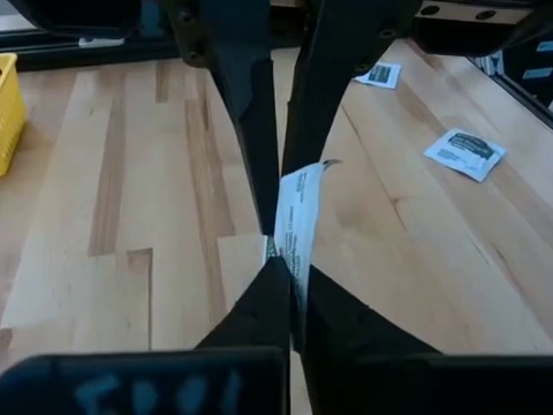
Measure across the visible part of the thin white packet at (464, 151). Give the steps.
True span ≈ 4.8 cm
Edges: (439, 139), (493, 165)
Span in the image = √((493 − 439)² + (165 − 139)²) = 60 px
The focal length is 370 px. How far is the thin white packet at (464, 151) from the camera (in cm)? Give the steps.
Distance from the camera = focal length × true span / span in the image = 370 × 4.8 / 60 = 29.6 cm
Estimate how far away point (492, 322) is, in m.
0.215
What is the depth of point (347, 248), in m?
0.252
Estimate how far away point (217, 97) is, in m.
0.380
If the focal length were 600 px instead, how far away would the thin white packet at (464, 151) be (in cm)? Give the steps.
Distance from the camera = focal length × true span / span in the image = 600 × 4.8 / 60 = 48.0 cm
